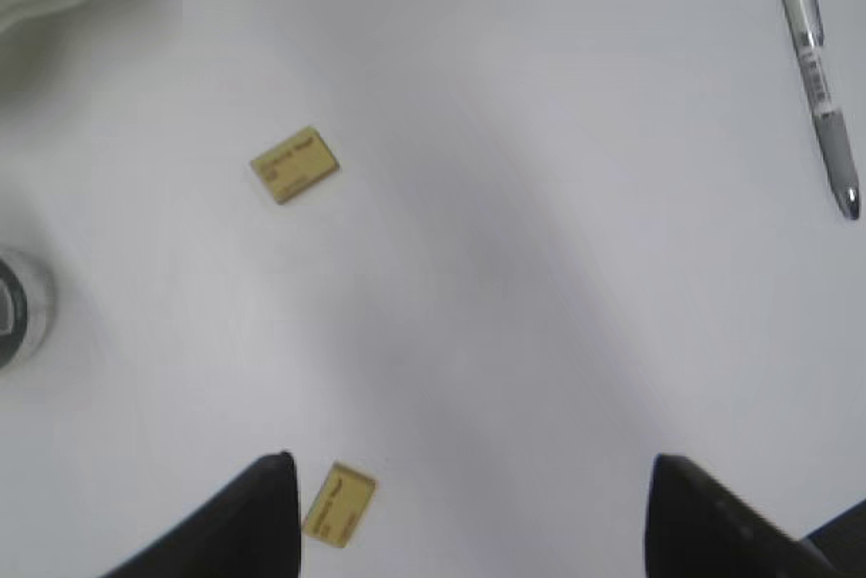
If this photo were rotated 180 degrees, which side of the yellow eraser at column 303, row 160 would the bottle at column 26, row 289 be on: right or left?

right

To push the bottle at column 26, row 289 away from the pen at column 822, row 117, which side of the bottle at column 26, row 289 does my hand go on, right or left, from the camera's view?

right

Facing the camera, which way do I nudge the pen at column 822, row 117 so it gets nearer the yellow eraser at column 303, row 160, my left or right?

right

